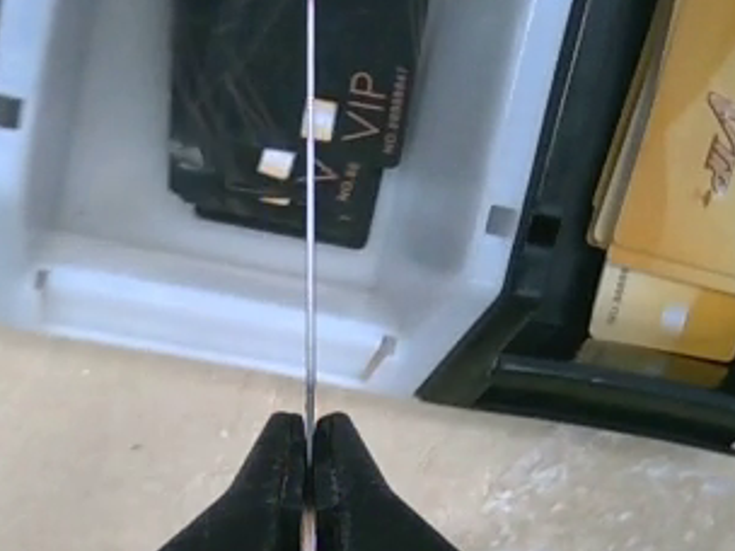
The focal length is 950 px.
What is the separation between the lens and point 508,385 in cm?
26.8

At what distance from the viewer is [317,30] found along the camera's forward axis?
271 millimetres

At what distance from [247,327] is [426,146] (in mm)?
72

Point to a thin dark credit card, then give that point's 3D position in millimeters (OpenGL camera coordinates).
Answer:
(354, 15), at (-4, 73, -273)

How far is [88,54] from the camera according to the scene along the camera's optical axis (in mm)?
270

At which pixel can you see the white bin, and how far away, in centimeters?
(110,211), 27.7 centimeters

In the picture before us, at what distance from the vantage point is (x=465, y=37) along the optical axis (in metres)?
0.257

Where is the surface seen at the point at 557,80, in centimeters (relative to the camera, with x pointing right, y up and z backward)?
(4.3, 4.4, -22.1)

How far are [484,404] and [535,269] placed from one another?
63 millimetres

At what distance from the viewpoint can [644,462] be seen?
32.8 centimetres

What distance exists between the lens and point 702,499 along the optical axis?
13.19 inches

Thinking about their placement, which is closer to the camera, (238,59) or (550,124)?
(550,124)

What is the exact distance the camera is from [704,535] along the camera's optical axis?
0.337m

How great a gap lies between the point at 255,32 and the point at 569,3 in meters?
0.090

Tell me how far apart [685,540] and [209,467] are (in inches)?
6.72

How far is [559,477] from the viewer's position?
0.322m

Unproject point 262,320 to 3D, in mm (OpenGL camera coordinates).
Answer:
(-28, -12, -251)

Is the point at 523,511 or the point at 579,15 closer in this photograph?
the point at 579,15

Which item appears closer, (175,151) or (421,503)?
(175,151)
